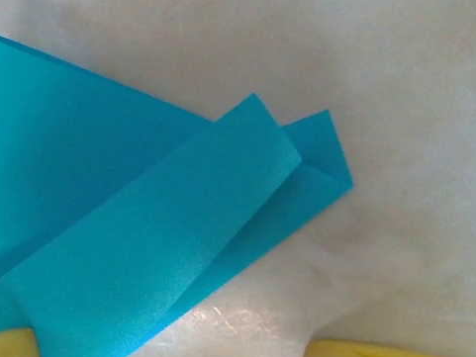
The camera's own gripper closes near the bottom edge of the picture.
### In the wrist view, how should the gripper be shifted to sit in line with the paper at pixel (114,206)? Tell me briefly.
Just 15 mm left and 37 mm up.

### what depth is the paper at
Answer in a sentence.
It's about 79 mm away.

